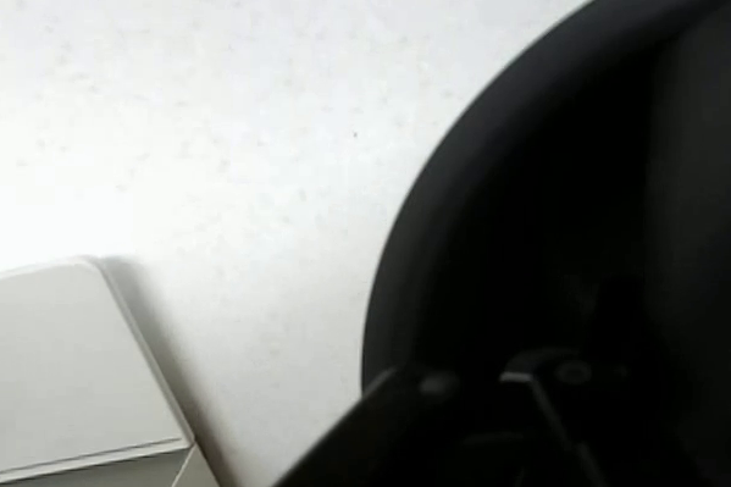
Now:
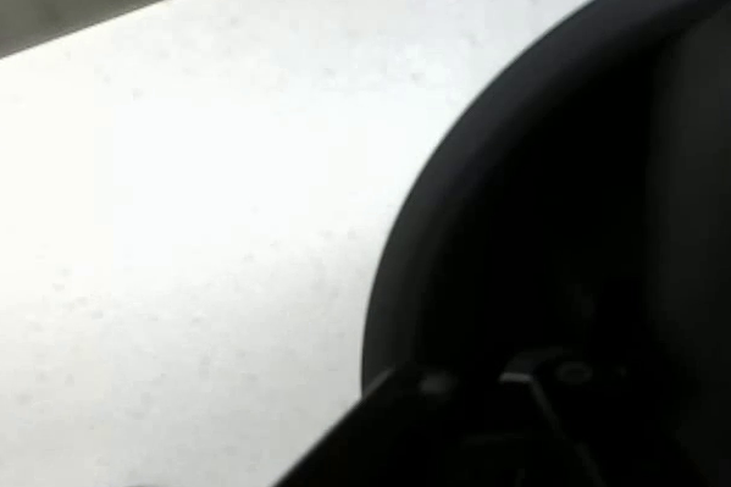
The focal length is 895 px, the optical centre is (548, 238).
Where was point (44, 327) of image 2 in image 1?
[47, 94]
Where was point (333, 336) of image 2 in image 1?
[300, 126]
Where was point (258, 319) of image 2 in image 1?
[235, 103]
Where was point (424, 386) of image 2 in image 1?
on the gripper
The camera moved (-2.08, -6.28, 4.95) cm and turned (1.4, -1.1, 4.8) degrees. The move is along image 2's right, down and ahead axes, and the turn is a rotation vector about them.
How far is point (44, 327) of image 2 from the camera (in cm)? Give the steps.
In image 1: (47, 94)
Lens distortion: small
Without the rotation = (47, 94) rotated by (-1.4, 1.1, -4.8) degrees = (62, 159)
Parallax in y = 159 - 327 = -168 px
Pixels from centre = 159 - 238 = -79 px
Depth = (focal length · move down - pixels from centre · move ahead) / parallax = (895 · (-6.28) - (-79) · 4.95) / (-168) = (-5620.6 - (-391.05)) / (-168) = -5229.55 / (-168) = 31.1 cm
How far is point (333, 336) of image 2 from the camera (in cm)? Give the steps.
In image 1: (300, 126)
Lens distortion: small
Without the rotation = (300, 126) rotated by (-1.4, 1.1, -4.8) degrees = (311, 169)
Parallax in y = 169 - 336 = -167 px
Pixels from centre = 169 - 238 = -69 px
Depth = (focal length · move down - pixels from centre · move ahead) / parallax = (895 · (-6.28) - (-69) · 4.95) / (-167) = (-5620.6 - (-341.55)) / (-167) = -5279.05 / (-167) = 31.6 cm
